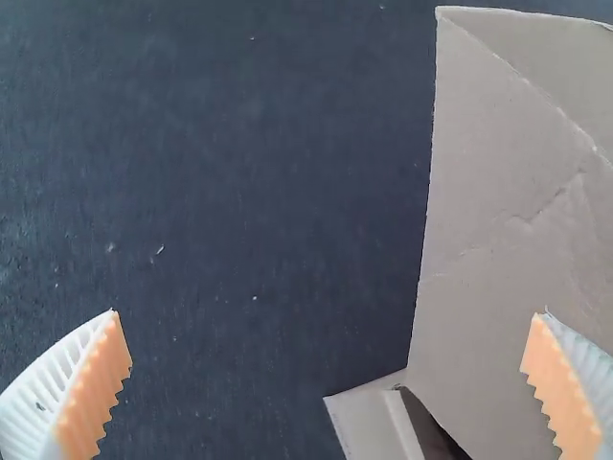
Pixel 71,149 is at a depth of 261 millimetres.
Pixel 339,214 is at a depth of 293 millimetres.
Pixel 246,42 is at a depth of 316 millimetres.
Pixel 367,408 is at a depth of 200 millimetres.
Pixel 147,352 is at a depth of 240 millimetres.
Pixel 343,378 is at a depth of 264 millimetres.
